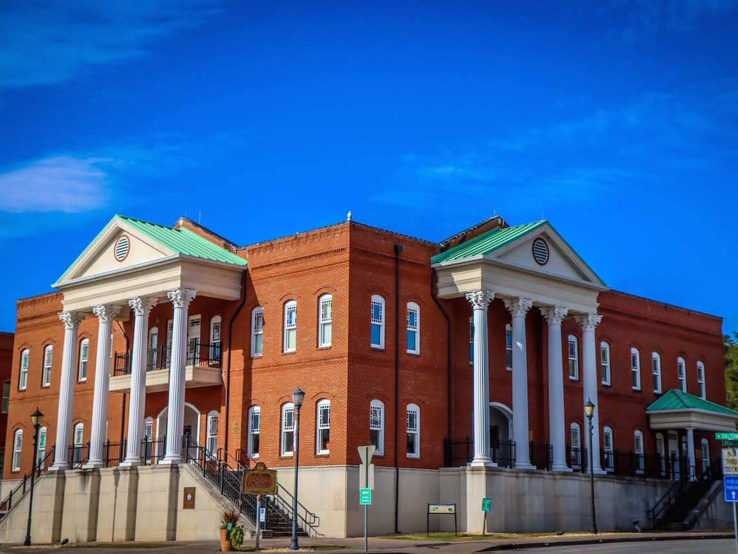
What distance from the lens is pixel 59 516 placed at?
43343 millimetres

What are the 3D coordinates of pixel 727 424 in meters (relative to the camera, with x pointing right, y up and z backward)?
(18.33, -7.54, -51.68)

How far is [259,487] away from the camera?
103 ft

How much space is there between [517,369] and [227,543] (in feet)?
49.9

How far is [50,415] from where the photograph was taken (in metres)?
51.9

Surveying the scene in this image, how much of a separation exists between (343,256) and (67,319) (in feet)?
50.9

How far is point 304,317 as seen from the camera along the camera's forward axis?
131ft

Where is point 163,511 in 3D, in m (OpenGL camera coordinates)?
(-7.87, -8.99, -38.95)

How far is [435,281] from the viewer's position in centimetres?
4132

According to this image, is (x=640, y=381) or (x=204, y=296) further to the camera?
(x=640, y=381)

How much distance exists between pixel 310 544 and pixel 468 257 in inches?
523

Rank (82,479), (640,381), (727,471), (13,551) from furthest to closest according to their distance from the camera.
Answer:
(640,381) > (82,479) > (13,551) > (727,471)

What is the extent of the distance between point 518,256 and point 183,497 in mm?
16327

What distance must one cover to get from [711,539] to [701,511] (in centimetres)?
897

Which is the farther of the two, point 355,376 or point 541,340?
point 541,340

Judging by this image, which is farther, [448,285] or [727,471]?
[448,285]

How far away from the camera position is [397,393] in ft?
128

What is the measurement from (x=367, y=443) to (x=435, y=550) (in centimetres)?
853

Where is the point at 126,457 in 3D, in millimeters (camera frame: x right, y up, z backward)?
(-9809, -7312, -41155)

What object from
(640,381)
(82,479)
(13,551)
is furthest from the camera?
(640,381)

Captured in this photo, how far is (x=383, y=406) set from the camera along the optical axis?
3868cm

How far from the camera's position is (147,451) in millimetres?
46471

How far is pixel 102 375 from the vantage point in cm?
4405
